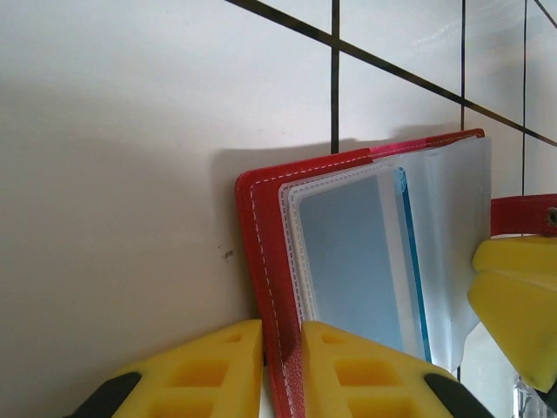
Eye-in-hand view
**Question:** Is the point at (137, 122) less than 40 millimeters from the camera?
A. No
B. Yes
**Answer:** A.

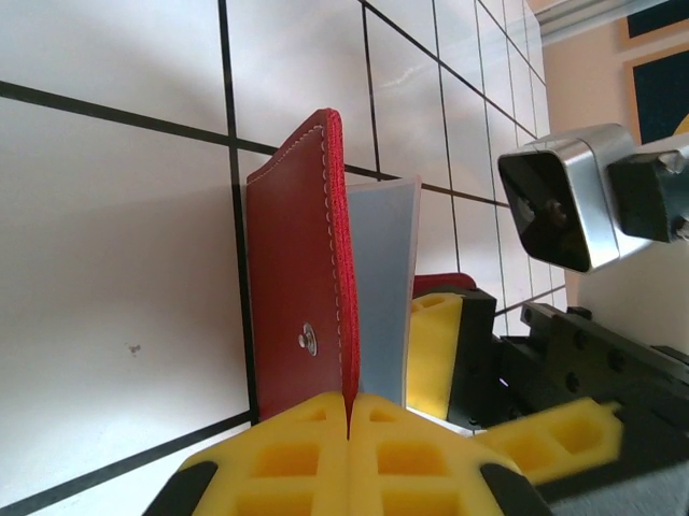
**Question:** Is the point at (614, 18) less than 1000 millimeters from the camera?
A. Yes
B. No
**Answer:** A.

